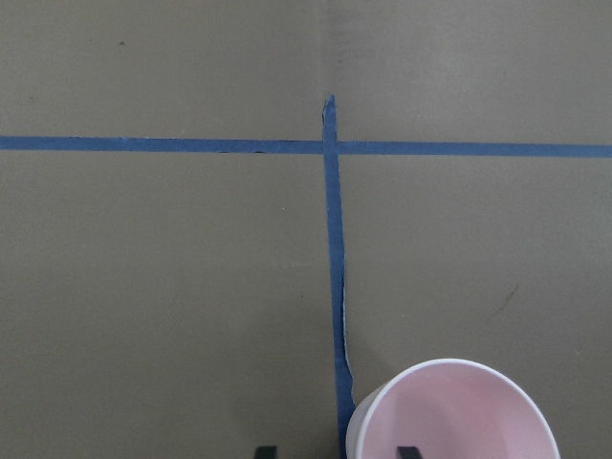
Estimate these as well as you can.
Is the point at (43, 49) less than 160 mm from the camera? No
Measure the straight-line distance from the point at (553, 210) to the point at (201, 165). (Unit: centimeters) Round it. 23 cm
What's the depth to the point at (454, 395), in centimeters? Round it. 23 cm
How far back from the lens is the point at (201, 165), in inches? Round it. 11 in
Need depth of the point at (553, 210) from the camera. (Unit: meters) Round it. 0.29 m
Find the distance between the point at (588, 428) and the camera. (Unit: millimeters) 248 mm
